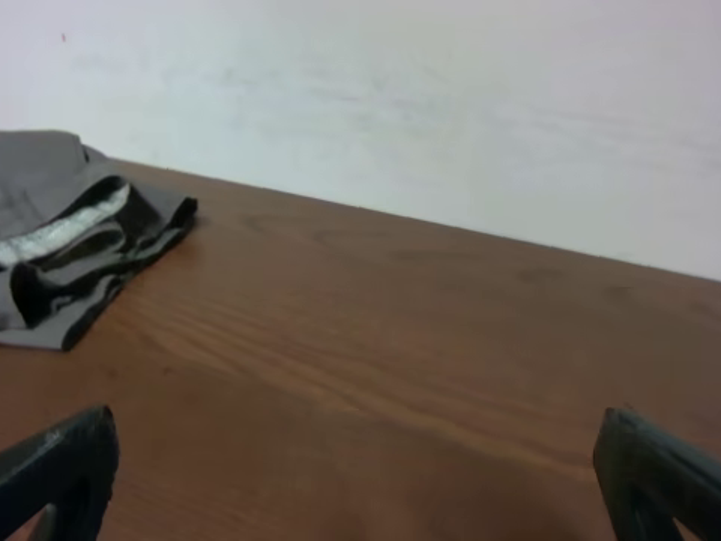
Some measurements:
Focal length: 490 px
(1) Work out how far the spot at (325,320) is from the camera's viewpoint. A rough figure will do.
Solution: 43 cm
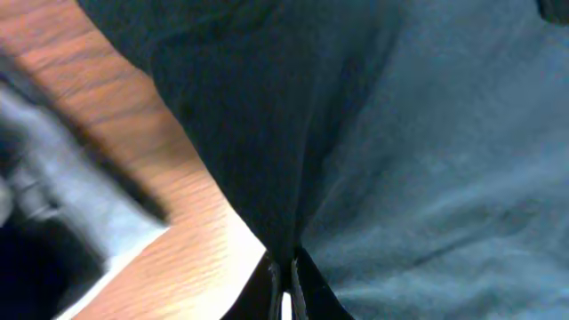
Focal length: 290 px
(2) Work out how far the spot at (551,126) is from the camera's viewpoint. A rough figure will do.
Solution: 14 cm
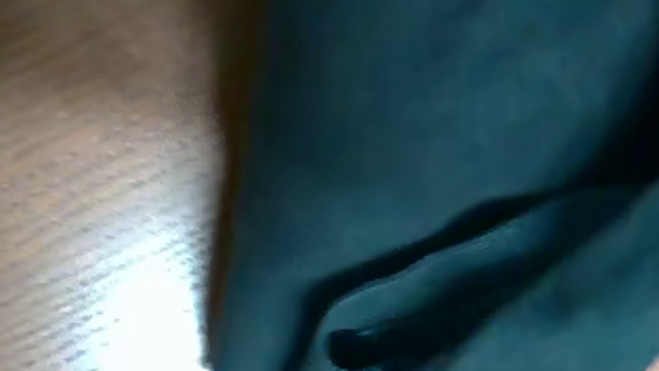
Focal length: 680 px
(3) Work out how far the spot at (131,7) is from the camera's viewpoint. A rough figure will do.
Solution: 17 cm
